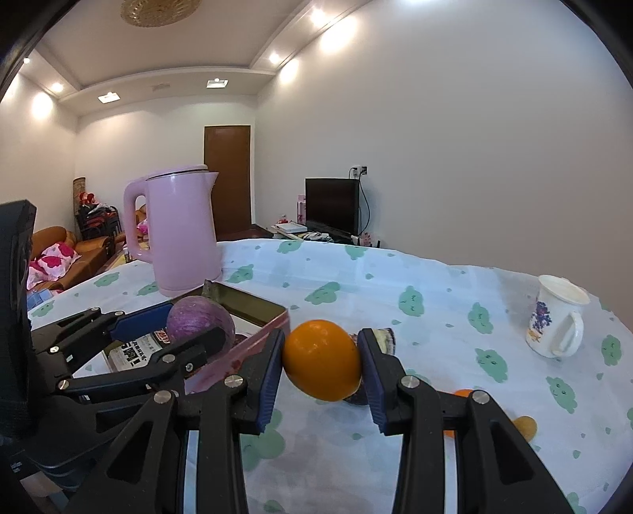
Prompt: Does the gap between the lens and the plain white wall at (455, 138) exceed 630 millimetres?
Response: yes

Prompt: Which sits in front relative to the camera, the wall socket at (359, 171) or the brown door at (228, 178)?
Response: the wall socket

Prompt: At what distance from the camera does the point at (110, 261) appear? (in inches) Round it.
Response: 62 inches

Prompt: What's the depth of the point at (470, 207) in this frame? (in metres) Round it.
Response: 1.13 metres

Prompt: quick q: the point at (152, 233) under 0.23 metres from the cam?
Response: no

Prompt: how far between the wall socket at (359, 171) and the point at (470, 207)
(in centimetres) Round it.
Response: 97 centimetres

